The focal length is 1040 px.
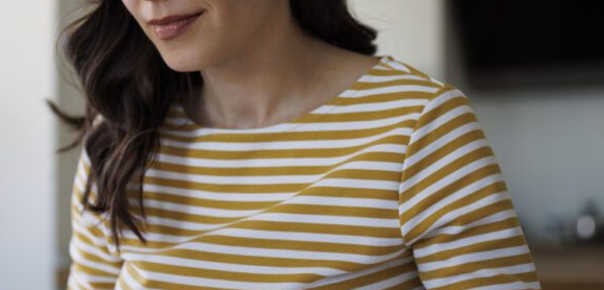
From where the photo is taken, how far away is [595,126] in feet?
13.6

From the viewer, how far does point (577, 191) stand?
4.20m

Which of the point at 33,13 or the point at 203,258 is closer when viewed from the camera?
the point at 203,258

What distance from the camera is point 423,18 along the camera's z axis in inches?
162

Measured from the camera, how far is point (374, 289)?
1.04 m

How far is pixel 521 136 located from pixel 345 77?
3300mm

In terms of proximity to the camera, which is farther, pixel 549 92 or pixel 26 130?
pixel 549 92

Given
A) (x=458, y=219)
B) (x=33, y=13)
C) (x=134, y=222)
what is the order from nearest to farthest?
(x=458, y=219) < (x=134, y=222) < (x=33, y=13)

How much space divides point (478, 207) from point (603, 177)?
11.0ft

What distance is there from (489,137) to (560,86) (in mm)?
397

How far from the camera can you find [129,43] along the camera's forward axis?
1.24 m

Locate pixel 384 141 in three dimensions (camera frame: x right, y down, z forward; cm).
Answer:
(8, 0, 104)

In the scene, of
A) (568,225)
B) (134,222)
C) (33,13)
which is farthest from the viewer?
(568,225)

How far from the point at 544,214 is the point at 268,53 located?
10.8 feet

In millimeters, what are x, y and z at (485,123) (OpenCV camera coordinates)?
(764, -88, 4422)

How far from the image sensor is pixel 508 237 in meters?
0.95

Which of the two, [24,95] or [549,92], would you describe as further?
[549,92]

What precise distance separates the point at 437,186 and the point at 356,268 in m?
0.12

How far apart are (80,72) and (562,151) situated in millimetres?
3246

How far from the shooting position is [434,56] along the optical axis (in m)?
4.10

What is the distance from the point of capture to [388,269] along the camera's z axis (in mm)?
1046

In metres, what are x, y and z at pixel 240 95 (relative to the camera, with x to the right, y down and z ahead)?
(-0.07, -0.06, 1.16)

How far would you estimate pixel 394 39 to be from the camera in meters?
4.09
